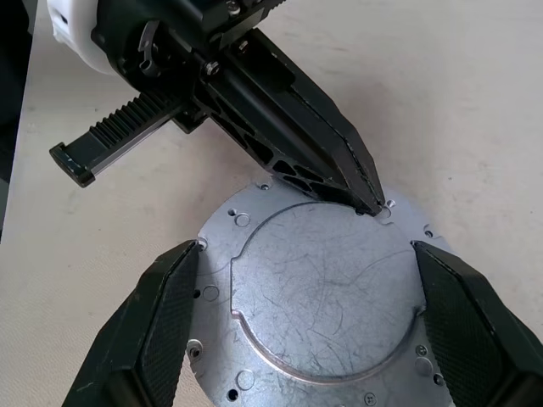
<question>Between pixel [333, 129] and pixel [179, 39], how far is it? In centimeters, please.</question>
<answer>5.1 cm.</answer>
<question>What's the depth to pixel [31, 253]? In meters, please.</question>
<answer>0.142 m.</answer>
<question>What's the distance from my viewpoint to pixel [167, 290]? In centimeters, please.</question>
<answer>7.6 cm.</answer>
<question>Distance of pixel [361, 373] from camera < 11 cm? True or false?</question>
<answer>True.</answer>
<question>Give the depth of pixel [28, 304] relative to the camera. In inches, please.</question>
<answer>5.2 in.</answer>
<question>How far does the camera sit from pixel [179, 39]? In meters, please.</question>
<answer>0.094 m.</answer>
